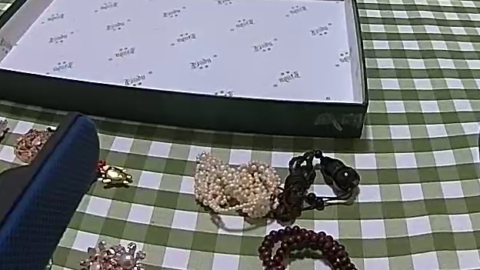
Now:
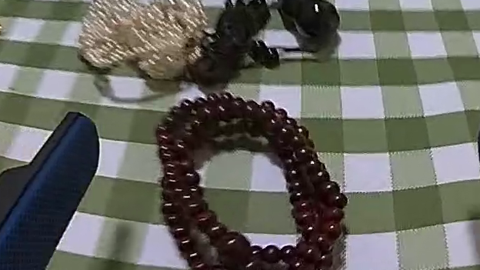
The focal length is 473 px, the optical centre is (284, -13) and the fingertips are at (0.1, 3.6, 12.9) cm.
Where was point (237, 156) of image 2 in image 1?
[305, 261]
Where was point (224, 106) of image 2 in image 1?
[296, 234]
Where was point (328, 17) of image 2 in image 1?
[353, 178]
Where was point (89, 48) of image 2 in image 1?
[206, 198]
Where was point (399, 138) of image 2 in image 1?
[394, 249]
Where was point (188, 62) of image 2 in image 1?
[272, 208]
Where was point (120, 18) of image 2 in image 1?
[224, 179]
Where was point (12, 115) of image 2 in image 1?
[158, 240]
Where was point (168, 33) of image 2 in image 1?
[257, 189]
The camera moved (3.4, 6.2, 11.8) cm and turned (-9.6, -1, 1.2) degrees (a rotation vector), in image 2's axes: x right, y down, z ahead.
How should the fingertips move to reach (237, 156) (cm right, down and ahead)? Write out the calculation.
Same point in image 1: (305, 261)
Lens distortion: too large to triangulate
Estimated depth ≈ 14.4 cm
Right of the camera ≈ -1.5 cm
Down from the camera ≈ 5.4 cm
Offset = (right, down, depth) - fingertips = (-1.5, 5.4, 14.4) - (0.1, 3.6, 12.9) = (-1.6, 1.8, 1.5) cm
If I closed now, would that point be between the fingertips? no
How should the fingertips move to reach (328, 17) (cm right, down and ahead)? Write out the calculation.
Same point in image 1: (353, 178)
Lens distortion: too large to triangulate
Estimated depth ≈ 18.0 cm
Right of the camera = (x - centre x) × depth / focal length = (328 - 284) × 18.0 / 473 = 1.7 cm
Down from the camera = (y - centre y) × depth / focal length = (17 - (-13)) × 18.0 / 473 = 1.1 cm
Offset = (right, down, depth) - fingertips = (1.7, 1.1, 18.0) - (0.1, 3.6, 12.9) = (1.6, -2.5, 5.1) cm
If I closed now, would that point be between the fingertips? no
